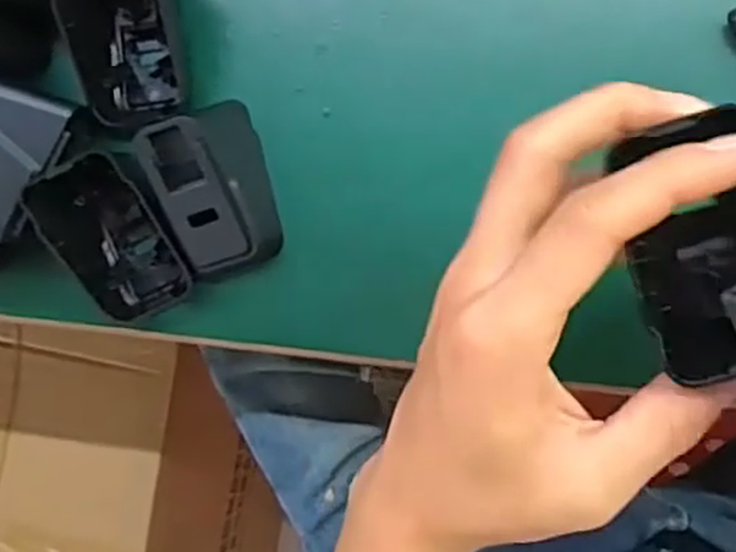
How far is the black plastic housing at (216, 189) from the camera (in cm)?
33.0
